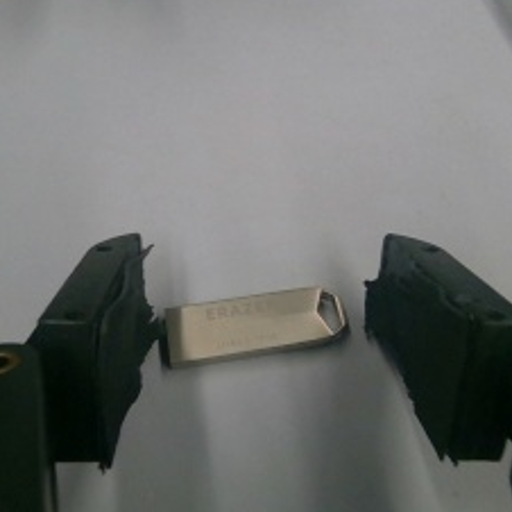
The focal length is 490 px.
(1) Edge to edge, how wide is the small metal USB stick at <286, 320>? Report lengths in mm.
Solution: I'd say 12 mm.
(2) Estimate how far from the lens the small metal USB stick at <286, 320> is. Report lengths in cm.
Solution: Roughly 10.7 cm.
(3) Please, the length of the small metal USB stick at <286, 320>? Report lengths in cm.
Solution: I'd put the small metal USB stick at <286, 320> at 3.9 cm.
